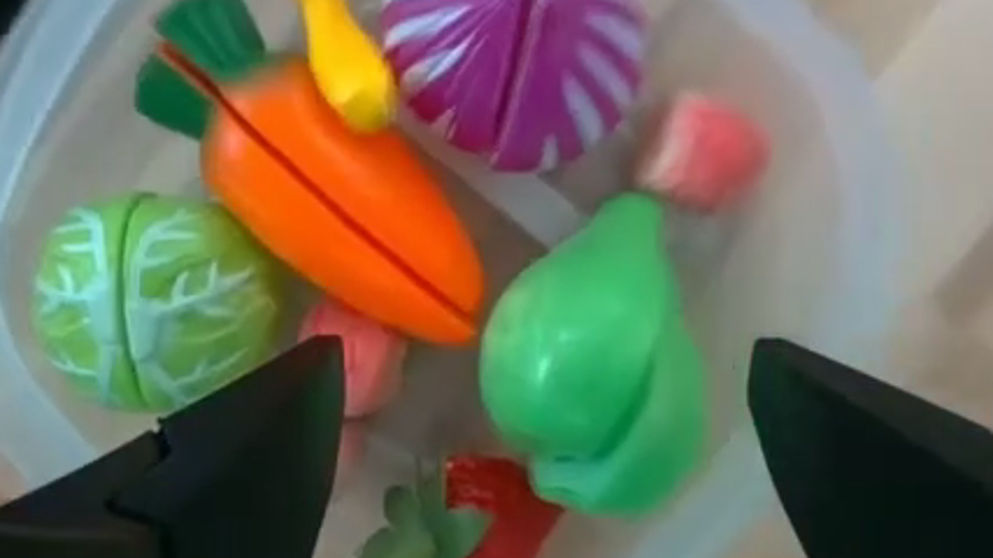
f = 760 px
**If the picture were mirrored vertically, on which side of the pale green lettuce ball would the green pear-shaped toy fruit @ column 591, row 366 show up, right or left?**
right

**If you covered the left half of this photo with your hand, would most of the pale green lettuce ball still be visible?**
no

